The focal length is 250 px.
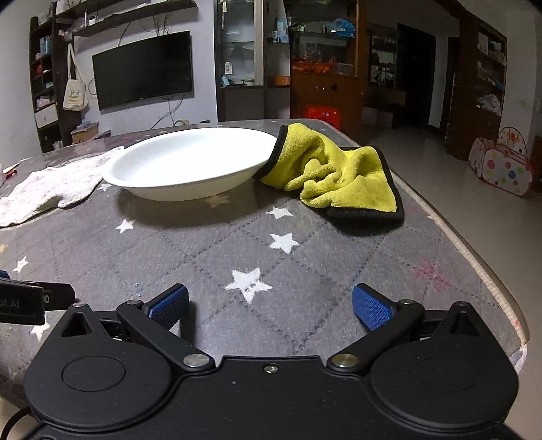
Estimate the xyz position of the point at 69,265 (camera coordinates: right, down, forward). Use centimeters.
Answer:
(-16.6, 3.3, 15.8)

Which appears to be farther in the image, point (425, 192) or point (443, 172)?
point (443, 172)

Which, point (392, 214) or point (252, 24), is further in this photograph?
point (252, 24)

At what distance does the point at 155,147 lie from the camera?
327mm

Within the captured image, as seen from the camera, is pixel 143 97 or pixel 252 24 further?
pixel 143 97

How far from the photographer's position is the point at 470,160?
250.6cm

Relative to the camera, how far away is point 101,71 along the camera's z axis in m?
1.737

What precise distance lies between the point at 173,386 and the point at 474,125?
3.859m

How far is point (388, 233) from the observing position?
0.203 meters

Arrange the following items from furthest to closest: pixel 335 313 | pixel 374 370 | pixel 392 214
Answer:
1. pixel 392 214
2. pixel 335 313
3. pixel 374 370

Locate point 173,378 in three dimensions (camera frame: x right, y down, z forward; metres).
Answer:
(-0.023, 0.036, 0.048)

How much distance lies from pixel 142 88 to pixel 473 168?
12.673ft

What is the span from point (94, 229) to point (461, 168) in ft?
11.188

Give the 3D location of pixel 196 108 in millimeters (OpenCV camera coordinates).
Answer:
(-698, -1099, 2149)

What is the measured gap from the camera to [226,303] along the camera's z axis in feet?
0.463

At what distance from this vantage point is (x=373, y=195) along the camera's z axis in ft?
0.714

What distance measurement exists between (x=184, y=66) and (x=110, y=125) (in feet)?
3.268

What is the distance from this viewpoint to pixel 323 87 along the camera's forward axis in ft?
6.812

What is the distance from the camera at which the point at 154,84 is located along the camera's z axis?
6.363 feet

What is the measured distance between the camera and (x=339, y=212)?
202 millimetres

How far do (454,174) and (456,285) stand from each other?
2862mm

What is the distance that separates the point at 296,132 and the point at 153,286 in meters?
0.198

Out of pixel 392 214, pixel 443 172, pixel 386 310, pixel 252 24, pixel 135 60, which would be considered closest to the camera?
pixel 386 310
